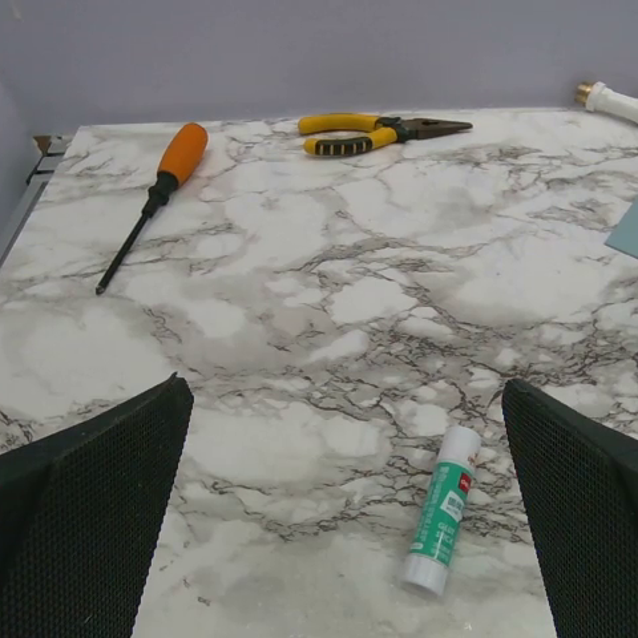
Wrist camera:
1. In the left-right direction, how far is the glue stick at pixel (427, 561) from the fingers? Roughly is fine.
Right: 3 cm
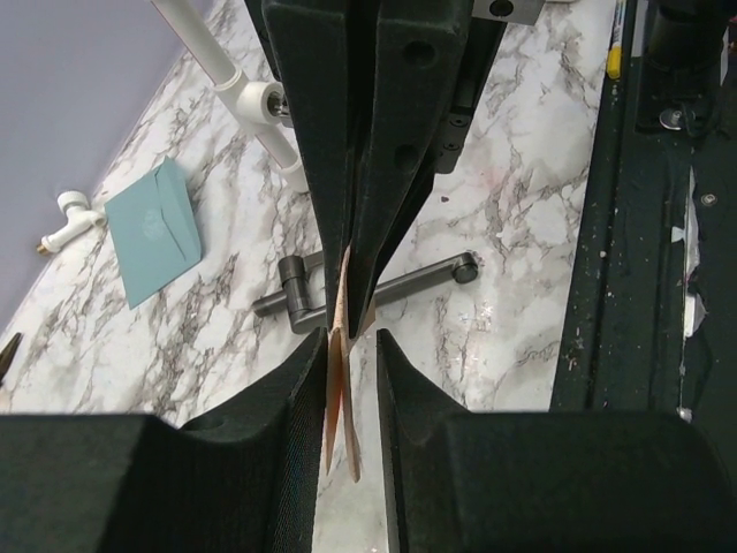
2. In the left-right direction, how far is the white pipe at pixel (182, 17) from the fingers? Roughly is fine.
Left: 14 cm
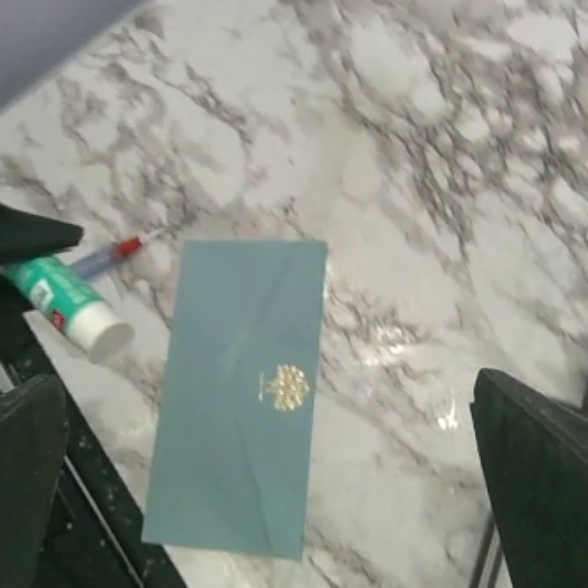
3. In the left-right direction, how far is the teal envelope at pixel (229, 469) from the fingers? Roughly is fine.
Left: 4 cm
